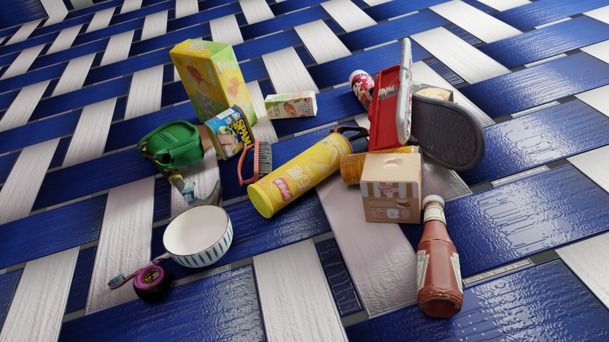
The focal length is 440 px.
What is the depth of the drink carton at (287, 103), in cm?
106.9
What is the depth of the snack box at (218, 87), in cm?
105.0
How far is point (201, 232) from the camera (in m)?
0.719
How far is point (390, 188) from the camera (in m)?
0.702
